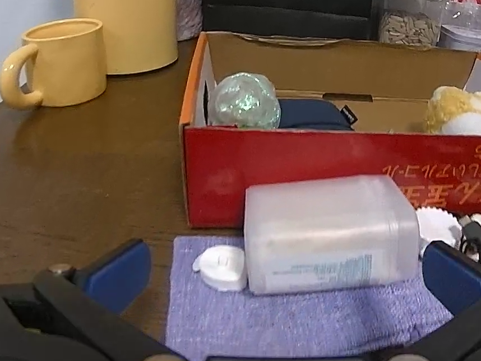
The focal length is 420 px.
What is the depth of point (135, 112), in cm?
39.9
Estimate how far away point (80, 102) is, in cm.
40.6
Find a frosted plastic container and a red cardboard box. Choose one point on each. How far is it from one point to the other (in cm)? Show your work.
Frosted plastic container: pixel (335, 232), depth ≈ 18.6 cm
Red cardboard box: pixel (388, 83), depth ≈ 46.9 cm
Gap in the image plane ≈ 14.6 cm
Depth gap = 46.9 - 18.6 = 28.3 cm
Total distance = √(gap in the image plane² + depth gap²) = √(14.6² + 28.3²) = 31.8 cm
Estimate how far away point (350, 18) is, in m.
0.620
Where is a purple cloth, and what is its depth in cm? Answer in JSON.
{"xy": [207, 323], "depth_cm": 18.5}
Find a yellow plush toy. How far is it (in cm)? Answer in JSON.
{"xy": [456, 111], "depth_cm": 33.7}
